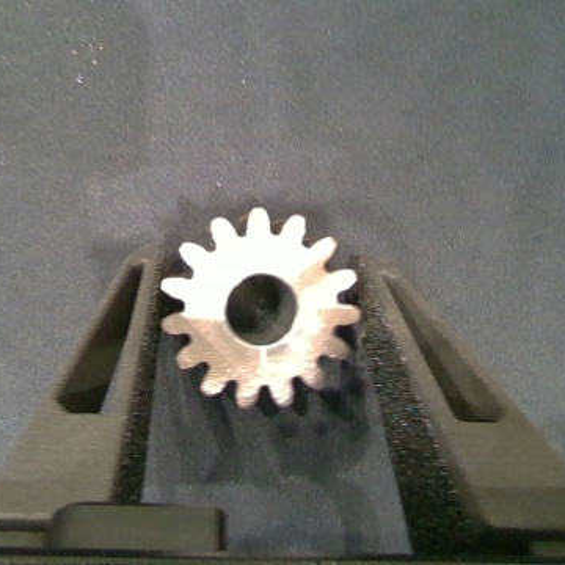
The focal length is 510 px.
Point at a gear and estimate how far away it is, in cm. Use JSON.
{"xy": [259, 319], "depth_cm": 12.1}
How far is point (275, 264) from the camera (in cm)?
11.2
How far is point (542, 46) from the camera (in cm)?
13.2
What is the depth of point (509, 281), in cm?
13.6
